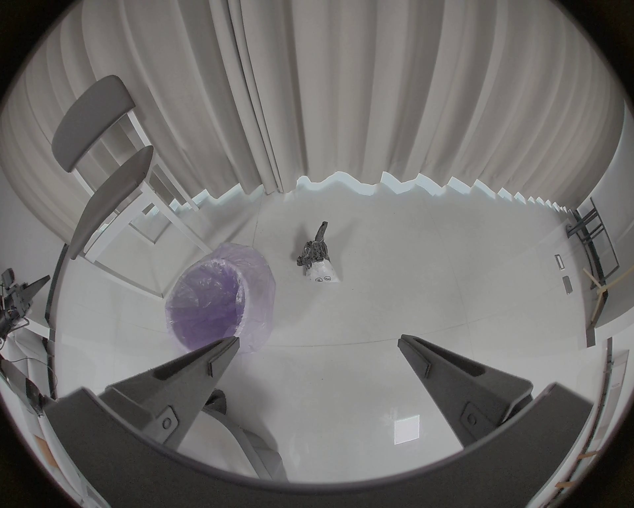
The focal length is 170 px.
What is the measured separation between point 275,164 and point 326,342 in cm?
69.0

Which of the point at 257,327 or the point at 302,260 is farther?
the point at 302,260

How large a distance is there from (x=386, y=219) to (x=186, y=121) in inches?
36.52

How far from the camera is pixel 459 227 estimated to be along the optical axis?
650 mm

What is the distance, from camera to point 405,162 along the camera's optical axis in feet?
2.151

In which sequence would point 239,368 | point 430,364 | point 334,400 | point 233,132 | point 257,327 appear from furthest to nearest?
point 233,132
point 239,368
point 334,400
point 257,327
point 430,364

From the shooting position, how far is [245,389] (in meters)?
0.432

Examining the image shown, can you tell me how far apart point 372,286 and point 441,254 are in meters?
0.334

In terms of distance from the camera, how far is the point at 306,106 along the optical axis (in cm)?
48.6

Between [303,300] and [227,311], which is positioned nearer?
[227,311]

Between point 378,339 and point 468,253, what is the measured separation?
0.544 m

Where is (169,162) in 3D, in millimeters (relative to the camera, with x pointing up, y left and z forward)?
(452, 725, 618)

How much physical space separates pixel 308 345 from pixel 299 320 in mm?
83

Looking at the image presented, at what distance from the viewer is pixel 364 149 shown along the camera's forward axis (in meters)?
0.618

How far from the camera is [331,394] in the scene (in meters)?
0.417

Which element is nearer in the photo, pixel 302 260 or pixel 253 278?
pixel 253 278

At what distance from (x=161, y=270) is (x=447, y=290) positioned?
124.3 centimetres

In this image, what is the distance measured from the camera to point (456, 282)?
536 mm

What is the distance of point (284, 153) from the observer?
2.016ft

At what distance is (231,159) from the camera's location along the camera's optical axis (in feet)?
2.032

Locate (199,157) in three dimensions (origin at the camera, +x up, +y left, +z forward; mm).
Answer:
(433, 524, 610)

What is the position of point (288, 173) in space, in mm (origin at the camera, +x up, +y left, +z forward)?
(348, 119, 697)

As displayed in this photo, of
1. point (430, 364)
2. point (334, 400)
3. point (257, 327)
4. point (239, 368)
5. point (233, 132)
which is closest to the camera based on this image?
point (430, 364)
